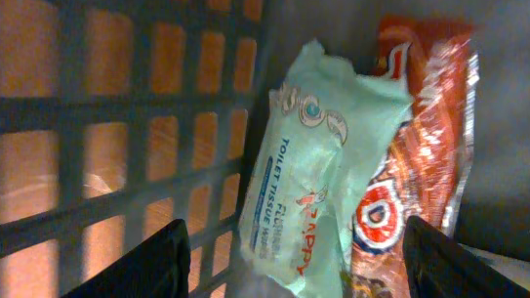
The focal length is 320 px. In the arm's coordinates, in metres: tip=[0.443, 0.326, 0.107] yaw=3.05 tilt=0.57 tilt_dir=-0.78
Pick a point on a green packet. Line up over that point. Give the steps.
Green packet: at (340, 111)
Where the gripper would land: (349, 187)
Error right in the image ≈ -0.006 m
Error up in the image ≈ 0.034 m
Image right, in the arm's axes = (cos(yaw), sin(yaw)) = (cos(3.05), sin(3.05)) = (-0.996, 0.091)
Image up, in the arm's axes = (-sin(yaw), cos(yaw)) = (-0.091, -0.996)
Move = error right * image right + error up * image up = -0.006 * (-0.996, 0.091) + 0.034 * (-0.091, -0.996) = (0.003, -0.034) m
Goal = tip + move = (0.443, 0.326) + (0.003, -0.034) = (0.446, 0.292) m
Length of the move = sqrt(0.003^2 + (-0.034)^2) = 0.034 m
Lined up already (within 0.02 m)? 0.034 >= 0.02, so no
